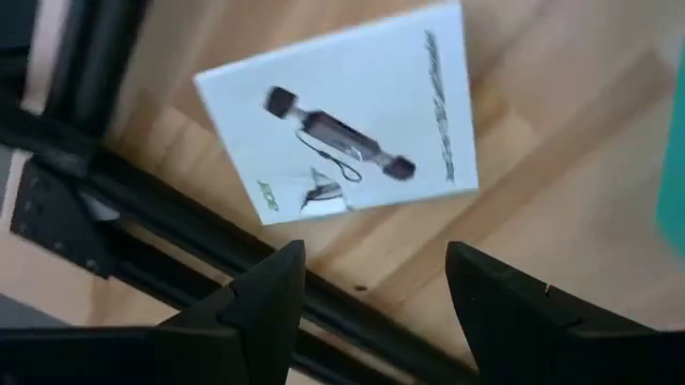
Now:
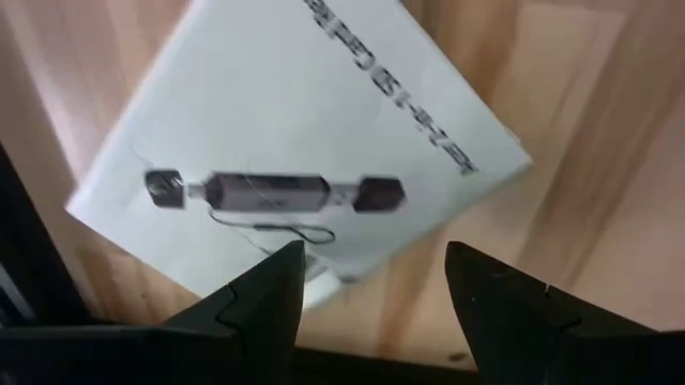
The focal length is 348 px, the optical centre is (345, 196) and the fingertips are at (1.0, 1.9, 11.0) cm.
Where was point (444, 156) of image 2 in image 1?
[443, 166]
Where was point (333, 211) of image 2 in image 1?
[370, 165]
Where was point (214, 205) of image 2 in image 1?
[304, 127]
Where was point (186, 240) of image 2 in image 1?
[269, 138]
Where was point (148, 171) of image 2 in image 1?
[276, 87]
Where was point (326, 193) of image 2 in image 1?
[374, 154]
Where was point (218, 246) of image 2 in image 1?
[288, 152]
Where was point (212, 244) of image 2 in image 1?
[285, 148]
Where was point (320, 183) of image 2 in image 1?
[375, 147]
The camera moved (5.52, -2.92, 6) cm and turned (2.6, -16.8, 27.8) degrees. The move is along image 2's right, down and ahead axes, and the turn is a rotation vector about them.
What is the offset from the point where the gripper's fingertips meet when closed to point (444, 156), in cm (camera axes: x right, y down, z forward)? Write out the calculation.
Match in image 1: (443, 166)
Lens distortion: small
With the camera's turn undone = (443, 166) rotated by (-2.6, 16.8, -27.8) degrees = (535, 105)
Shift in x = 535 − 444 = 91 px
Pixels from centre = 535 − 345 = 190 px
Depth = (focal length × move right − pixels from centre × move ahead) ÷ shift = (348 × 5.52 − 190 × 6) ÷ 91 = (1920.96 − 1140) ÷ 91 = 780.96 ÷ 91 = 8.6 cm
Right of the camera = (x − centre x) × depth ÷ focal length = (444 − 345) × 8.6 ÷ 348 = 2.4 cm
Down from the camera = (y − centre y) × depth ÷ focal length = (156 − 196) × 8.6 ÷ 348 = -1.0 cm
From the fingertips = (right, down, depth) − fingertips = (2.4, -1.0, 8.6) − (1.0, 1.9, 11.0) = (1.4, -2.9, -2.4) cm
Would closing now pinch that exact spot? no
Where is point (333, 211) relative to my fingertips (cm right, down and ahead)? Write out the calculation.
Match in image 1: (370, 165)
Lens distortion: small
With the camera's turn undone = (370, 165) rotated by (-2.6, 16.8, -27.8) degrees = (458, 145)
Shift in x = 458 − 333 = 125 px
Pixels from centre = 458 − 345 = 113 px
Depth = (focal length × move right − pixels from centre × move ahead) ÷ shift = (348 × 5.52 − 113 × 6) ÷ 125 = (1920.96 − 678) ÷ 125 = 1242.96 ÷ 125 = 9.9 cm
Right of the camera = (x − centre x) × depth ÷ focal length = (333 − 345) × 9.9 ÷ 348 = -0.3 cm
Down from the camera = (y − centre y) × depth ÷ focal length = (211 − 196) × 9.9 ÷ 348 = 0.4 cm
From the fingertips = (right, down, depth) − fingertips = (-0.3, 0.4, 9.9) − (1.0, 1.9, 11.0) = (-1.3, -1.5, -1.1) cm
Would closing now pinch that exact spot? maybe
